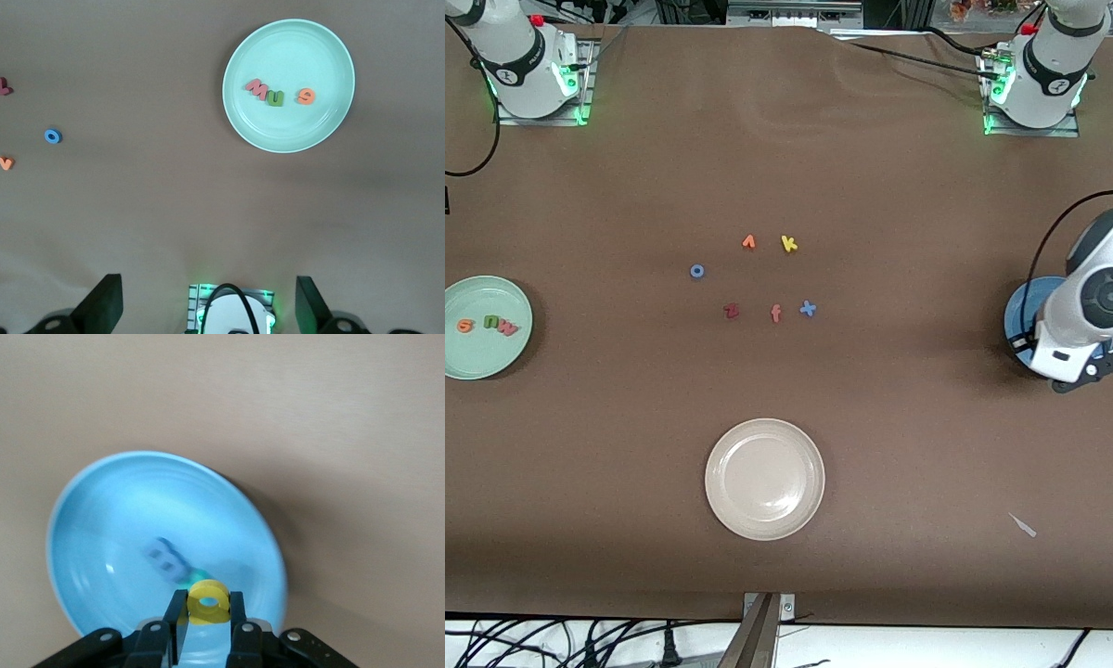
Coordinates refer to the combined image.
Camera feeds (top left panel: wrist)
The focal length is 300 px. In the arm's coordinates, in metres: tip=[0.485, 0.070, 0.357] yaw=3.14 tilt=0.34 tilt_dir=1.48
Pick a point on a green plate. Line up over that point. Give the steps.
Green plate: pixel (291, 43)
Spot straight below the gripper: (227, 120)
Gap right in the picture ≈ 0.094 m
Gap up in the picture ≈ 0.109 m
Picture right, in the arm's axes = (cos(yaw), sin(yaw)) = (cos(3.14), sin(3.14)) = (-1.000, 0.002)
Picture up, in the arm's axes = (-sin(yaw), cos(yaw)) = (-0.002, -1.000)
Move = gap right * picture right + gap up * picture up = 0.094 * (-1.000, 0.002) + 0.109 * (-0.002, -1.000) = (-0.094, -0.109) m
Goal = tip + move = (0.485, 0.070) + (-0.094, -0.109) = (0.391, -0.039) m
Length of the move = sqrt((-0.094)^2 + (-0.109)^2) = 0.144 m
Lined up to begin with (within 0.02 m)? 0.144 >= 0.02, so no
